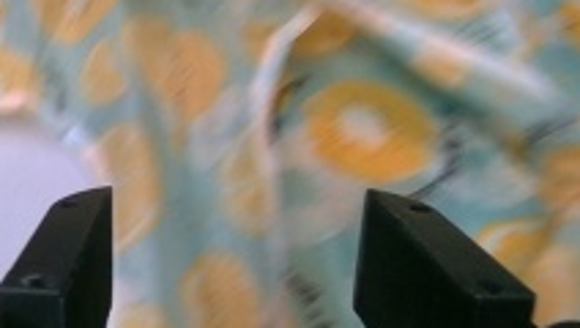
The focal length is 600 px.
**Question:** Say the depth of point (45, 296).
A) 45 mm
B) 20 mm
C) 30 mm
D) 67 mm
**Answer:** D) 67 mm

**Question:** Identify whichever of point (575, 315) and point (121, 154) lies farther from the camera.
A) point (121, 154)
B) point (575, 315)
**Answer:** A) point (121, 154)

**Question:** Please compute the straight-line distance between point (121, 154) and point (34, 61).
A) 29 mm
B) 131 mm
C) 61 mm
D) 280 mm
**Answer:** C) 61 mm

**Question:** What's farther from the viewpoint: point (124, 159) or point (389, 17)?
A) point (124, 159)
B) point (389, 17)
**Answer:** B) point (389, 17)

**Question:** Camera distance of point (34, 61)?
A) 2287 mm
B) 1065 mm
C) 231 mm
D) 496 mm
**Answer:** C) 231 mm

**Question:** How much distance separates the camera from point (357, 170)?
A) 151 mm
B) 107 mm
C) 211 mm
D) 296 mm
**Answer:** C) 211 mm

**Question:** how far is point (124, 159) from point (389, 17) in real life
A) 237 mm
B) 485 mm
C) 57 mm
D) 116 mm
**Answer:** D) 116 mm

